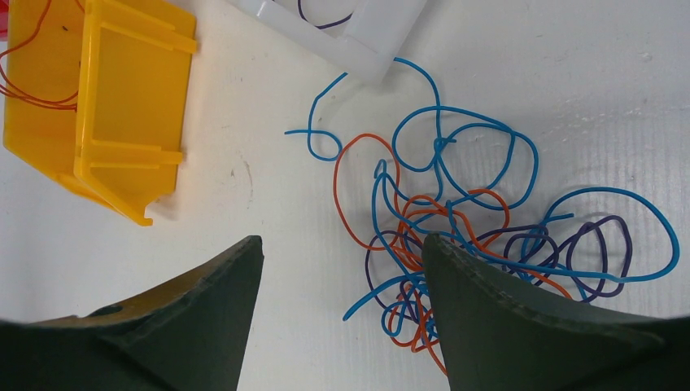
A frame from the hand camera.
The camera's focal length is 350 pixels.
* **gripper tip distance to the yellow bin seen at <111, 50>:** 0.205 m
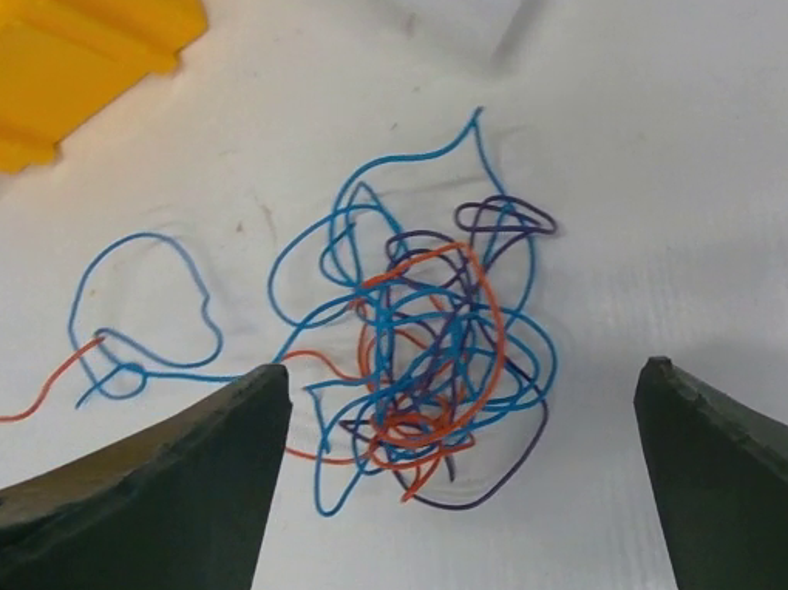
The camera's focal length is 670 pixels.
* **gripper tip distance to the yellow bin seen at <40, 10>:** 0.230 m
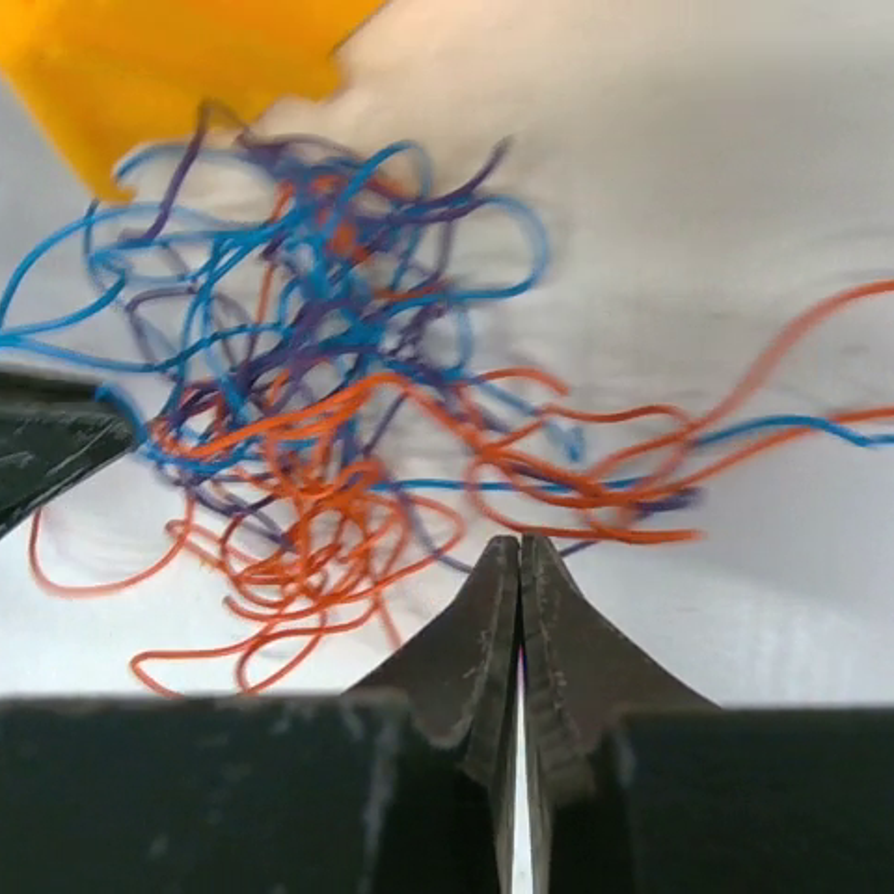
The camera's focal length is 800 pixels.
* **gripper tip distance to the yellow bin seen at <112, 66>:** 0.116 m
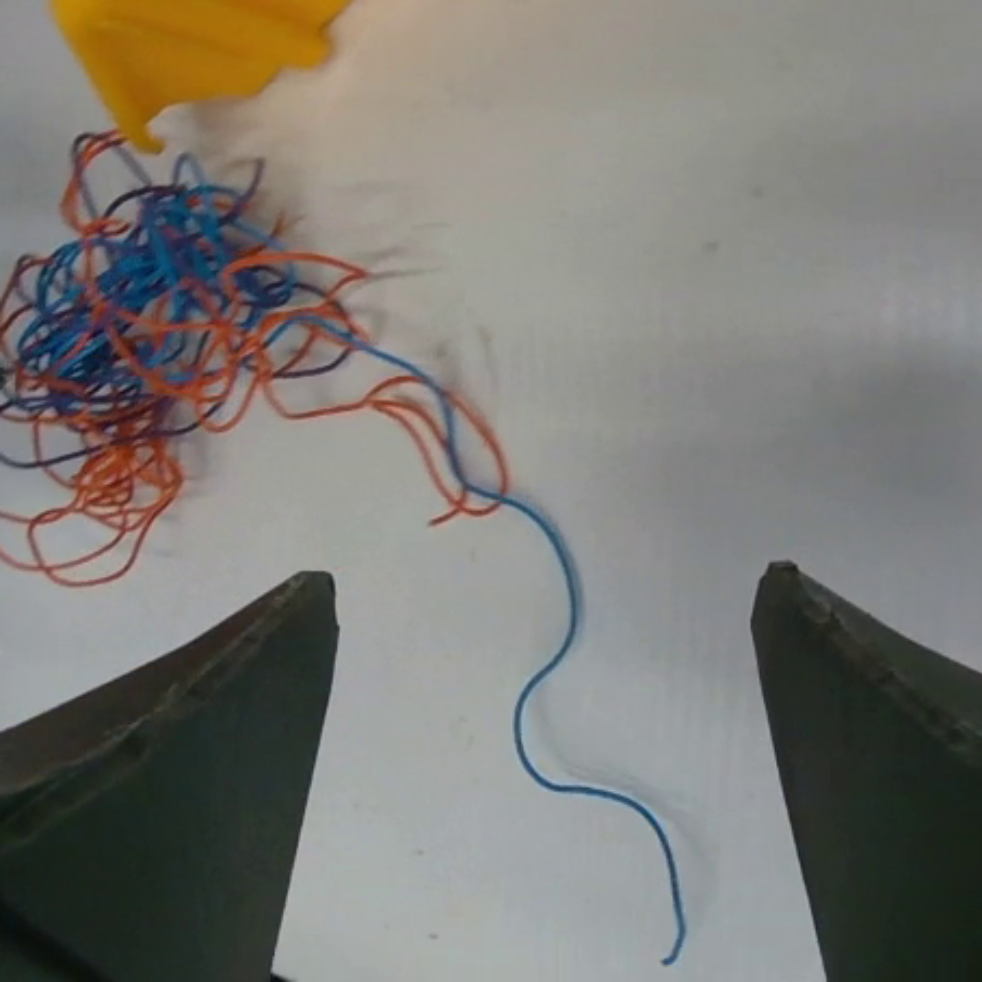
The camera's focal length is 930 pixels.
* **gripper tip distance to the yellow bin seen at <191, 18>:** 0.177 m
